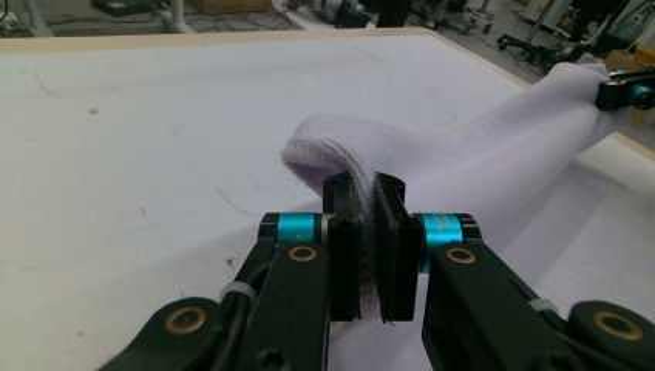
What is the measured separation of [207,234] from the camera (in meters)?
0.181

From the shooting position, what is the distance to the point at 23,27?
4.556ft

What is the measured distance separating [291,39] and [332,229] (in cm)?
38.3

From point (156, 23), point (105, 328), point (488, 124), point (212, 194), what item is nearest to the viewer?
point (105, 328)

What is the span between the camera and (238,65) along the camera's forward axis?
328 millimetres

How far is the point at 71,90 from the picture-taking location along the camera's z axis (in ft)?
0.792

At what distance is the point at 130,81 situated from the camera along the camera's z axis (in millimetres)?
267

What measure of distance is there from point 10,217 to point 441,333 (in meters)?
0.200

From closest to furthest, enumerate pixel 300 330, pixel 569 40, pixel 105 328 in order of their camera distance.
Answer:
pixel 300 330
pixel 105 328
pixel 569 40

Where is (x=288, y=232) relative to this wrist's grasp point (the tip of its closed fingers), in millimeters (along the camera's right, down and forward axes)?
(-19, 4, -30)

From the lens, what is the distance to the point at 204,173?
0.697ft

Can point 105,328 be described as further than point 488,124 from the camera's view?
No

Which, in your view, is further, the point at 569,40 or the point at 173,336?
the point at 569,40

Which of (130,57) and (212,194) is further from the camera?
(130,57)

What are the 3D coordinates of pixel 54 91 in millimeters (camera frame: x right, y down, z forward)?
(-194, -67, 236)

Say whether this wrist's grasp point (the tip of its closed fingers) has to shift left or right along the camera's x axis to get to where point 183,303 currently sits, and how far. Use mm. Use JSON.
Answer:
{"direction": "left", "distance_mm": 35}

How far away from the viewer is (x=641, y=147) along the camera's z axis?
0.429 meters

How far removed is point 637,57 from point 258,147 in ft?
10.555

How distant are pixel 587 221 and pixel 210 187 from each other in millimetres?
298

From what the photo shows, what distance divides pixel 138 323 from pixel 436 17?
3523 mm

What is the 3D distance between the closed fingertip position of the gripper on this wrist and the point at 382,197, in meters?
0.024

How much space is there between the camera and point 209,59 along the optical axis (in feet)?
1.059

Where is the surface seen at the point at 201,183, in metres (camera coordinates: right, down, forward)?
(-0.078, -0.001, 0.207)

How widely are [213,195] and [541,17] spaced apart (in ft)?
13.139

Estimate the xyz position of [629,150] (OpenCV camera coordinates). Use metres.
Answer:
(0.372, -0.043, 0.410)

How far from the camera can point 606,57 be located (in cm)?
253.6

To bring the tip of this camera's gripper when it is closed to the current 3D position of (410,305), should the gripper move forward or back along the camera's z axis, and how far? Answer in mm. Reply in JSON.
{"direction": "back", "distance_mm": 33}
